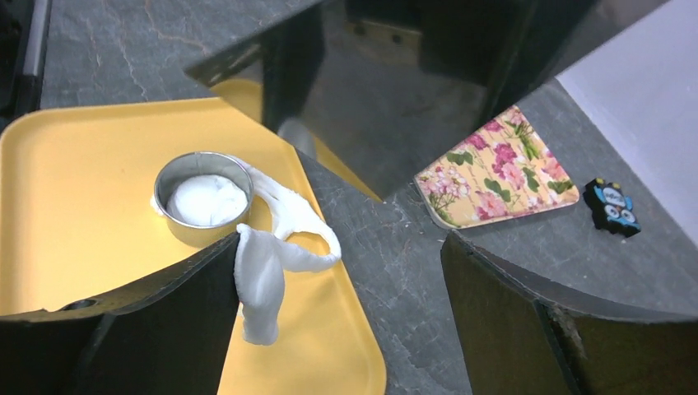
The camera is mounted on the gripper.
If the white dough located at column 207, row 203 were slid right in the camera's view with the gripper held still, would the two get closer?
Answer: yes
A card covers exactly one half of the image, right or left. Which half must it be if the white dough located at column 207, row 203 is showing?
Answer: right
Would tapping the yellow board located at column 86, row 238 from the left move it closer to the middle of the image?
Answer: yes
